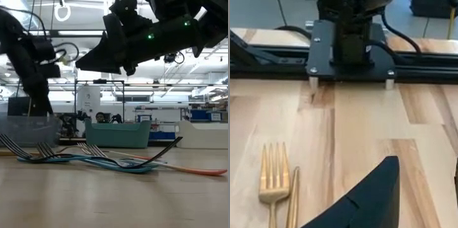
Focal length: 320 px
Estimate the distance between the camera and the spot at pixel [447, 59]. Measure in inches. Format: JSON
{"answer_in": 20.0}

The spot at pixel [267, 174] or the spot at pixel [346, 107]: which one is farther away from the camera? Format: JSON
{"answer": "spot at pixel [346, 107]"}

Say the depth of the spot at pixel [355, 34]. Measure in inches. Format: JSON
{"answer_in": 17.1}

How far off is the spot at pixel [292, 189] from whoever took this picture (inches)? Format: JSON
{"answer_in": 12.1}

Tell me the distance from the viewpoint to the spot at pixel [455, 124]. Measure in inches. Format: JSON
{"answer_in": 15.5}

